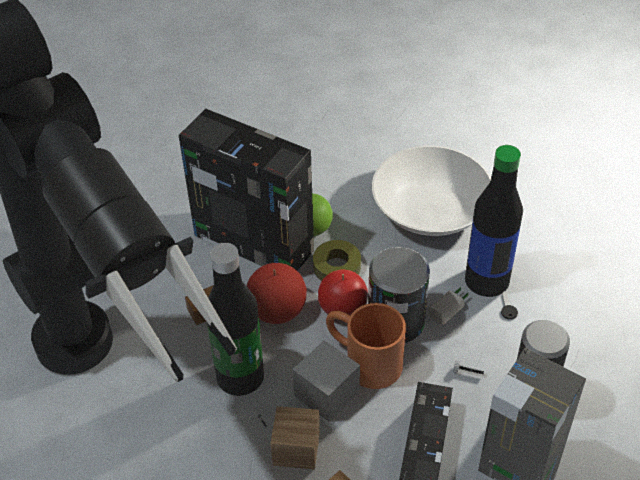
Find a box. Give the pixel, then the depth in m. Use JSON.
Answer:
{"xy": [248, 190], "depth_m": 1.277}

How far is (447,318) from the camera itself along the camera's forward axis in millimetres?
1298

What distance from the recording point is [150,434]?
47.46 inches

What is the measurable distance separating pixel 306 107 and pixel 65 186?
0.74m

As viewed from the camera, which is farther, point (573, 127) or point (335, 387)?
point (573, 127)

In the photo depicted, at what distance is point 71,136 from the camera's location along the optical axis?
93.6cm

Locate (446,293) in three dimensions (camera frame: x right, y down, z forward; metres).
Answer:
(0.165, 0.070, 1.320)

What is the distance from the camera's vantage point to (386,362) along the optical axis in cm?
120.5

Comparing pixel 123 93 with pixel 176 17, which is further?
pixel 176 17

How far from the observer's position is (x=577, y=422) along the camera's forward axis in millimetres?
1207

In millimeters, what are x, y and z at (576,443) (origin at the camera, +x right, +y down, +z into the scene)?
(301, 239, 1188)

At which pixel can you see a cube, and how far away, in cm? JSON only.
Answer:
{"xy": [295, 437], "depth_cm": 114.3}

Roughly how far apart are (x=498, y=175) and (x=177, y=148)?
21.75 inches

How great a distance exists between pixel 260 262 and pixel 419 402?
318 mm

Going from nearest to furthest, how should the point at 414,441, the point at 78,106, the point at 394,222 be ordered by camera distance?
the point at 78,106 → the point at 414,441 → the point at 394,222

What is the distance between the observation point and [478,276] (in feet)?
4.31

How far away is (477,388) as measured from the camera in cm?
124.1

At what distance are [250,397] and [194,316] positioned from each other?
0.14m

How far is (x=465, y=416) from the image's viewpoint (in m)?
1.22
